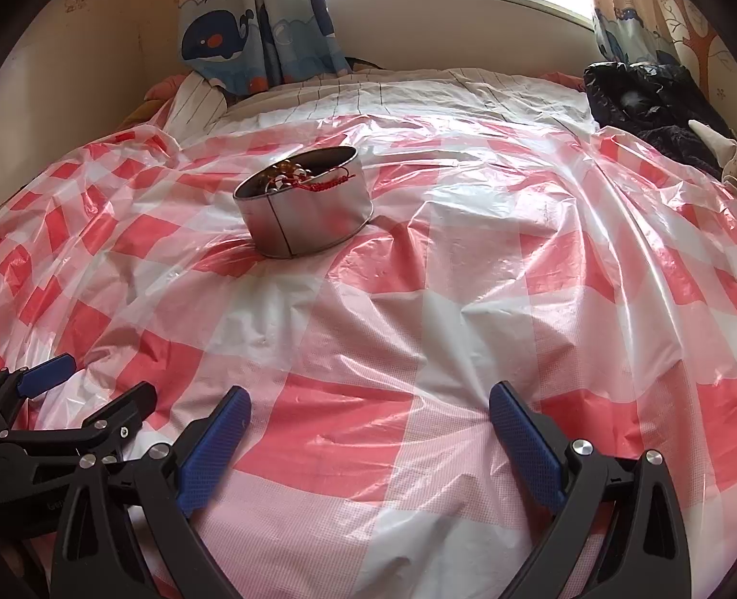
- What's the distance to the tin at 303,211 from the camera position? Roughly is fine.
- About 0.17 m from the camera.
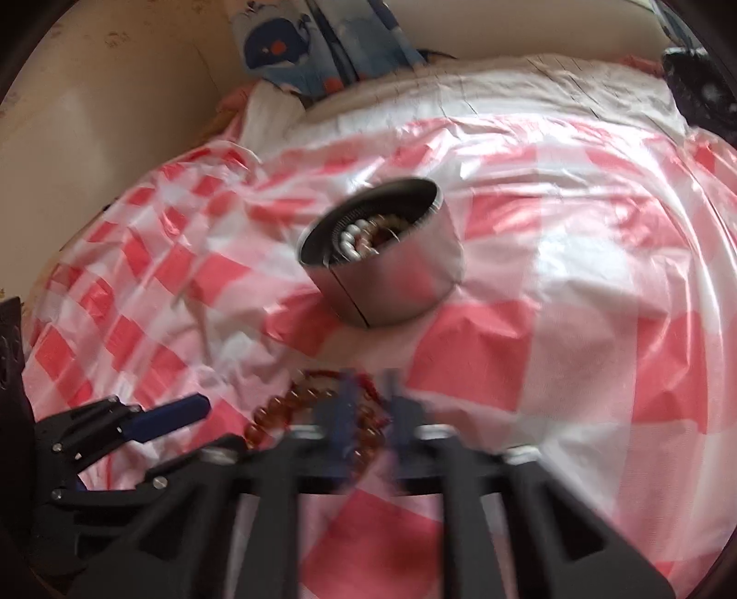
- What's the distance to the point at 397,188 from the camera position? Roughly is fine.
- About 0.19 m from the camera.
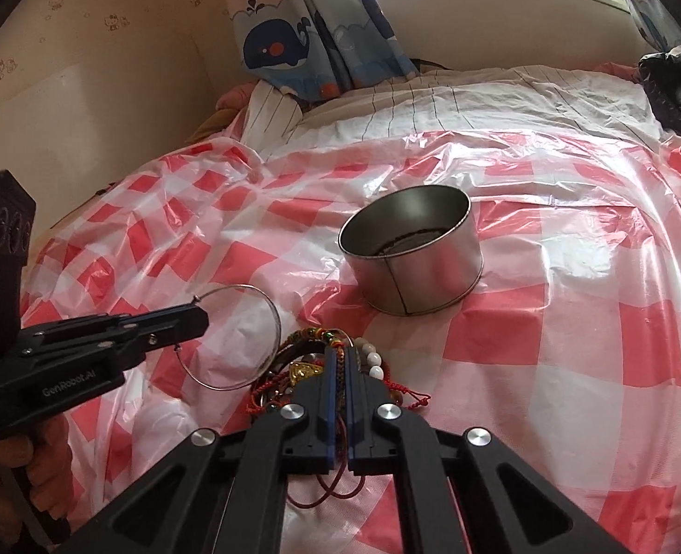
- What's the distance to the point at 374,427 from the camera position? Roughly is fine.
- About 0.07 m from the camera.
